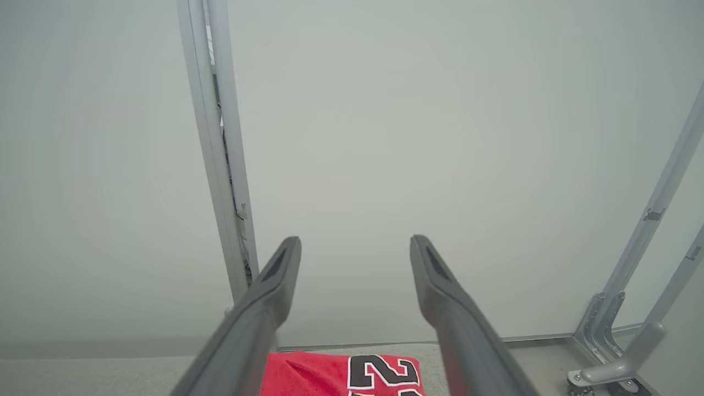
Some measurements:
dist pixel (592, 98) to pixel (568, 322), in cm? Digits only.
69.0

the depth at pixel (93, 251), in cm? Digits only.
57.8

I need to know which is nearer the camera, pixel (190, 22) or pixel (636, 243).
pixel (190, 22)

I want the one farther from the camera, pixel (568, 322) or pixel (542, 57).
pixel (568, 322)

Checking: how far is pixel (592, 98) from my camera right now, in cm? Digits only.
55.1

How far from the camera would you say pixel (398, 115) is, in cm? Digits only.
53.8

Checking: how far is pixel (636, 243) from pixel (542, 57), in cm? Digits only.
61.1

